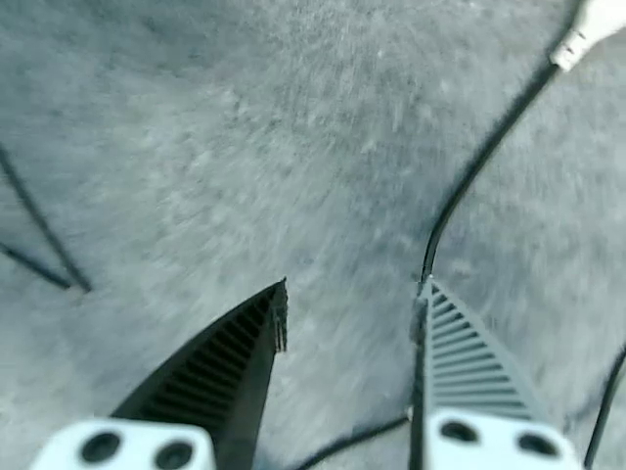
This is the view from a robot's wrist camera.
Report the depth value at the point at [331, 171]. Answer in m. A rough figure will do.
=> 0.25 m.
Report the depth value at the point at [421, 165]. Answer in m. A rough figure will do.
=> 0.24 m.
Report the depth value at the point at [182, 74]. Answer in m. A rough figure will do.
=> 0.26 m.
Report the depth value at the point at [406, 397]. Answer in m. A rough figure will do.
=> 0.25 m.
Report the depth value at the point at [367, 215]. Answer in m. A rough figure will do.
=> 0.25 m.
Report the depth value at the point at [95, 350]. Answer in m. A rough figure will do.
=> 0.28 m.
